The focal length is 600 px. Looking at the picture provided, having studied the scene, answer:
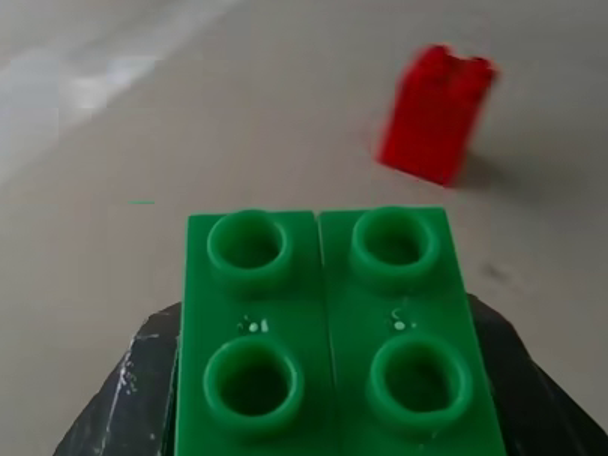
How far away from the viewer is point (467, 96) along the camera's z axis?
21.4 cm

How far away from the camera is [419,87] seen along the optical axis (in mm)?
218

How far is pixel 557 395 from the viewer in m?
0.07

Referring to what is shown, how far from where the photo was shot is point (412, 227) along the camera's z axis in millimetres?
77

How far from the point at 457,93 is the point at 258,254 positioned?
15.8 cm

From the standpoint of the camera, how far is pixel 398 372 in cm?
6.6

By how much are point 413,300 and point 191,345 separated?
27 millimetres

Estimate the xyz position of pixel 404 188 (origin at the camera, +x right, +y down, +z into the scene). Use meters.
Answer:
(0.038, -0.015, 0.235)

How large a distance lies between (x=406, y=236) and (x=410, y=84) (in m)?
0.15

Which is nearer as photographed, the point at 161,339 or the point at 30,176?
the point at 161,339

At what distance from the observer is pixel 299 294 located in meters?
0.07

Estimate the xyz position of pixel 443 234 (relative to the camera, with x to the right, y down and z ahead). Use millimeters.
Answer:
(18, 1, 78)

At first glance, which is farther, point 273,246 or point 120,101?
point 120,101

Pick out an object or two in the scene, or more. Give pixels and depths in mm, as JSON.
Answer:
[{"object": "green cube", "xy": [340, 351], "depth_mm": 67}]

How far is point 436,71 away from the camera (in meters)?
0.22

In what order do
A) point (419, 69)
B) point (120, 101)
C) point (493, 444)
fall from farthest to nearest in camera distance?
point (120, 101)
point (419, 69)
point (493, 444)

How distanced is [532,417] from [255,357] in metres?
0.03

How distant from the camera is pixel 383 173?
24.0cm
